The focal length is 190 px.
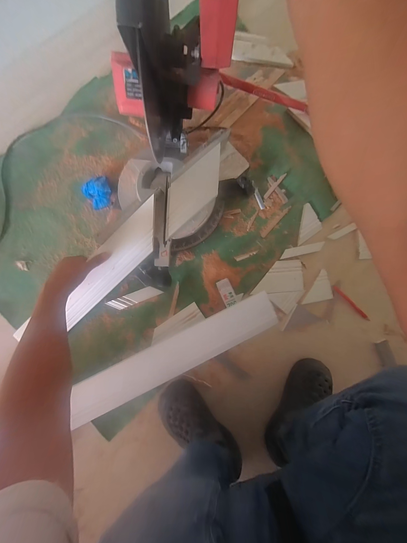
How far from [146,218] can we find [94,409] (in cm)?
48.0

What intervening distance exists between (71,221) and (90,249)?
0.334 feet

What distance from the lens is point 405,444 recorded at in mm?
210

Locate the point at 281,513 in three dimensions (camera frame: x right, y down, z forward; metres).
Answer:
(0.115, 0.359, 0.286)

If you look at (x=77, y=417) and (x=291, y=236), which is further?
(x=291, y=236)

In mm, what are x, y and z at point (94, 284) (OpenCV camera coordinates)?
(-282, 34, 497)

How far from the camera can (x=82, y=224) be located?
57.9 centimetres

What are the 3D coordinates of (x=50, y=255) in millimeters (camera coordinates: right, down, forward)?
(-459, -50, 580)

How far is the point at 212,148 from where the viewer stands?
19.77 inches

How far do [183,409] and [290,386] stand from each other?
31.0 centimetres

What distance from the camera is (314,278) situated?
60.2 centimetres

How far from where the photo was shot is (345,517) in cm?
24.6

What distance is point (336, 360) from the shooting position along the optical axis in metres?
0.569

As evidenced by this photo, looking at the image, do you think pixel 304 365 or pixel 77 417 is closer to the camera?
pixel 77 417

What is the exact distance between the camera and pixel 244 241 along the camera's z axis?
611mm

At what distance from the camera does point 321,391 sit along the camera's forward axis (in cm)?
52.3

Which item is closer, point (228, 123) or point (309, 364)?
point (309, 364)

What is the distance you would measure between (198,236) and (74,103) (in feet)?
1.841

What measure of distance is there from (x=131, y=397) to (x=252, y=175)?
741mm

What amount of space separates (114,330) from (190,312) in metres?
0.230

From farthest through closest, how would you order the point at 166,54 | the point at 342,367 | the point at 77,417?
1. the point at 342,367
2. the point at 77,417
3. the point at 166,54

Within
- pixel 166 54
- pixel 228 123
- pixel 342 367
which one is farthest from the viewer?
pixel 228 123

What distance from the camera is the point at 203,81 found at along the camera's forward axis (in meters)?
0.295
